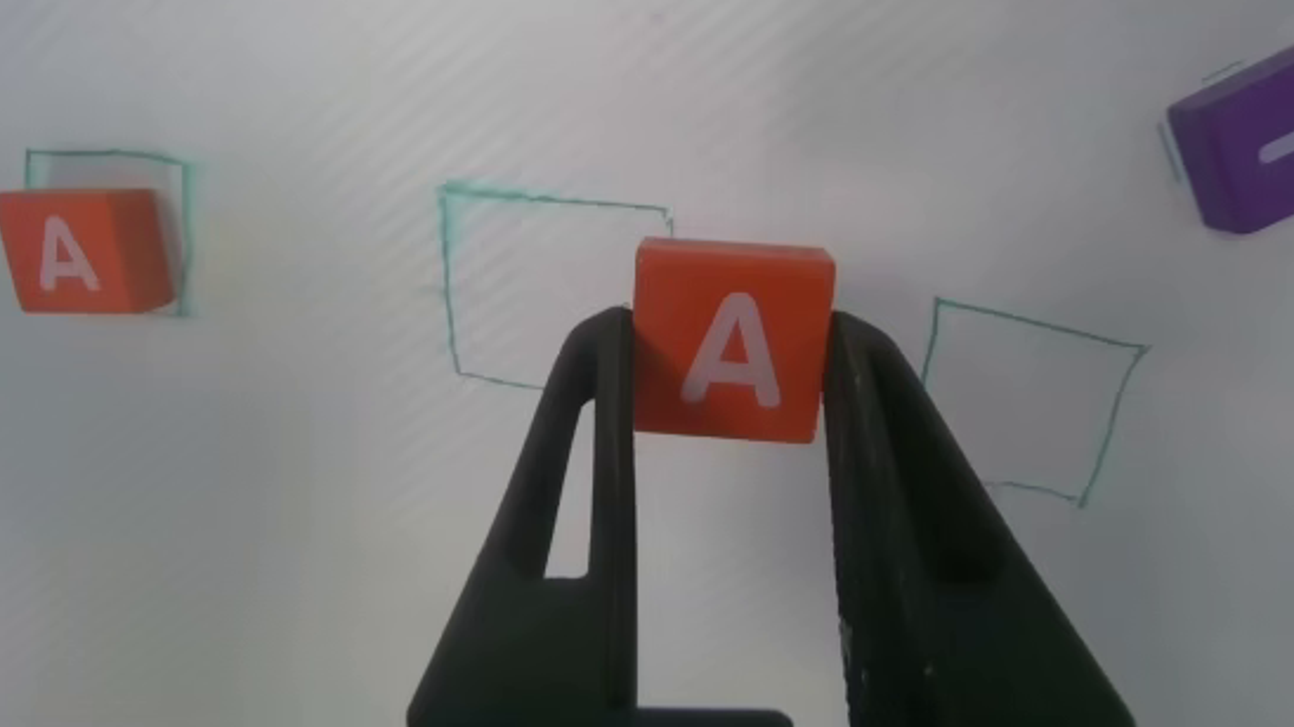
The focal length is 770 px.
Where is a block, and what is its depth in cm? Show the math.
Position in the image: (733, 296)
Endpoints: (725, 435), (736, 245)
Span in pixels = √((736 − 725)² + (435 − 245)²) = 190 px
Physical span ≈ 2.9 cm
Distance = focal length × physical span / span in pixels = 770 × 2.9 / 190 = 11.8 cm
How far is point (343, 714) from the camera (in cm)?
23.7
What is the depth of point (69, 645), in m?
0.237
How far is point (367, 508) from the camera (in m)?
0.214
